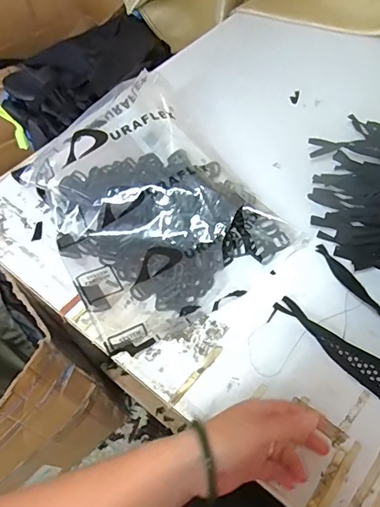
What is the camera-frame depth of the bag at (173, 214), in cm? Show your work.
Edge pixels: (62, 135), (216, 311)
Actual span across the view ≈ 31.1 cm
Span in pixels = √((216 − 62)² + (311 − 135)²) = 234 px
Focal length ≈ 440 px
Depth = focal length × actual span / span in pixels = 440 × 31.1 / 234 = 58.5 cm
